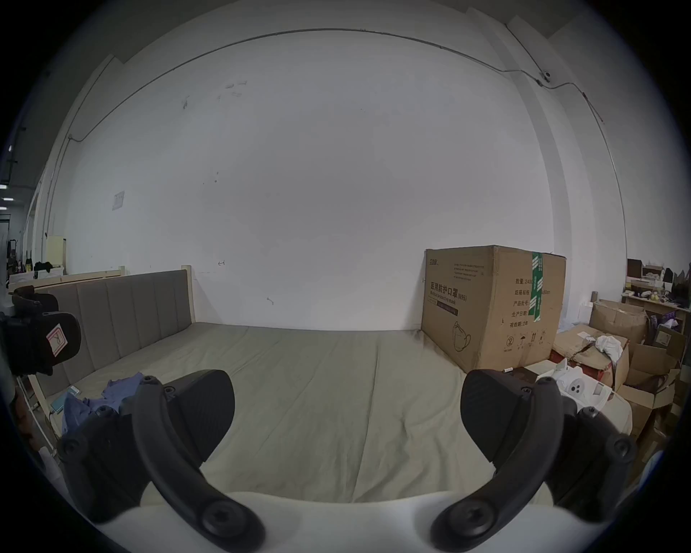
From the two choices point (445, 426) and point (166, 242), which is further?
point (166, 242)

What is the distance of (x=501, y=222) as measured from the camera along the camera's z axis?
1164 millimetres

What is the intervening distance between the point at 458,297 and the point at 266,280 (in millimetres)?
1022

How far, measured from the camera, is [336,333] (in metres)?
1.128

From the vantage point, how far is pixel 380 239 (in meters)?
1.159

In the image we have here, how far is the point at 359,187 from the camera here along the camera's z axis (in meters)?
1.124

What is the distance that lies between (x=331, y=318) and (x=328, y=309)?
0.189ft

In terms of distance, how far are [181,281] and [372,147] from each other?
57.18 inches

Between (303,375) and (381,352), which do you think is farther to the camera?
(381,352)

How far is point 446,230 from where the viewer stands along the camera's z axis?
45.78 inches

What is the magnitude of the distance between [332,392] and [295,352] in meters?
0.330

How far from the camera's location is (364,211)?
1139 mm

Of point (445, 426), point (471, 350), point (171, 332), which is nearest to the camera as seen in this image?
point (445, 426)

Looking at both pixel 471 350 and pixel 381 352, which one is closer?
pixel 471 350

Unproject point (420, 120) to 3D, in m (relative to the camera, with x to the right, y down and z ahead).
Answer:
(0.515, -1.075, 1.080)

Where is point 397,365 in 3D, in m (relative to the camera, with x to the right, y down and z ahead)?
(0.212, 0.358, 0.762)

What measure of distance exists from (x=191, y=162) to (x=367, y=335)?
169.3 cm

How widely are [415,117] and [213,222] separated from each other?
1.522 m

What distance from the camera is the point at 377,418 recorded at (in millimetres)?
459

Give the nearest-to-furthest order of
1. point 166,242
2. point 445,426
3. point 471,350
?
point 445,426 < point 471,350 < point 166,242

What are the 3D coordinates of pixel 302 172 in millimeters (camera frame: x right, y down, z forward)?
(-253, -620, 1103)

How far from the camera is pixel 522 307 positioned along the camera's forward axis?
0.589 meters

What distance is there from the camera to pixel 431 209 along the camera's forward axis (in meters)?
1.147
